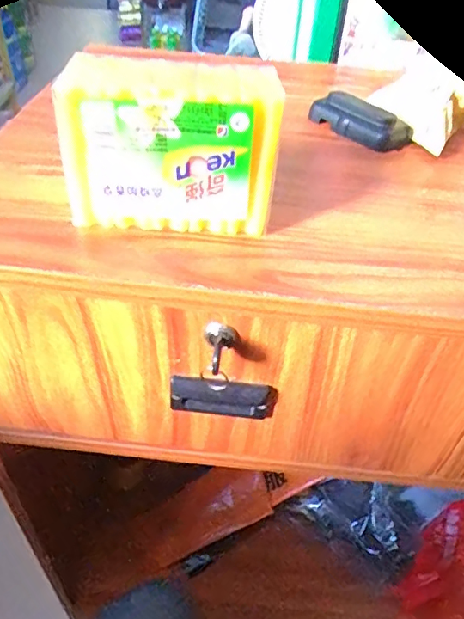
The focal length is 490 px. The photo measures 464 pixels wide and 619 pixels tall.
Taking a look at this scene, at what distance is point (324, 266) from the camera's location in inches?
14.10

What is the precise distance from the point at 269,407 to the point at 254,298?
0.117 m

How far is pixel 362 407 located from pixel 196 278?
0.586ft

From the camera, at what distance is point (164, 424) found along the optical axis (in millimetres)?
438

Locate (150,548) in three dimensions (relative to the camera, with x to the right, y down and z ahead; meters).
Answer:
(-0.137, 0.402, 0.834)

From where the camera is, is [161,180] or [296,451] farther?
[296,451]

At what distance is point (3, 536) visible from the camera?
1.054 meters

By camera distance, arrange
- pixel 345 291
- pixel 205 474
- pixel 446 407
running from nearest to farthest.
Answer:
pixel 345 291
pixel 446 407
pixel 205 474

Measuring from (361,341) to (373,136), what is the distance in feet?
0.829

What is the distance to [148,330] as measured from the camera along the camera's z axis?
36.2 centimetres

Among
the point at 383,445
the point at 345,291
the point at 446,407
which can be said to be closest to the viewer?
the point at 345,291

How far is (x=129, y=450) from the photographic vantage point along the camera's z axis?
1.531ft

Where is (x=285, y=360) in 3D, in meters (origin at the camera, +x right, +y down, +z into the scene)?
(0.040, 0.038, 0.371)

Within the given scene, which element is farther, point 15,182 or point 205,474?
point 205,474

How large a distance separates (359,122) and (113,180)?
0.962ft

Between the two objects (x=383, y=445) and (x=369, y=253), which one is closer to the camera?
(x=369, y=253)

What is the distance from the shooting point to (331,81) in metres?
0.702

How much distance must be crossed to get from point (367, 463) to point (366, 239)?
0.688 feet

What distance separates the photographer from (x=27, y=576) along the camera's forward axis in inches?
42.61

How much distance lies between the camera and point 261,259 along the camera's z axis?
35.6 centimetres

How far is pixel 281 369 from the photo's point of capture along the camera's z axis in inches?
14.90

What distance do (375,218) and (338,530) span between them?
67.0cm

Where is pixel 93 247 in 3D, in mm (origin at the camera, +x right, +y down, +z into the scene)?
(-104, -47, 371)
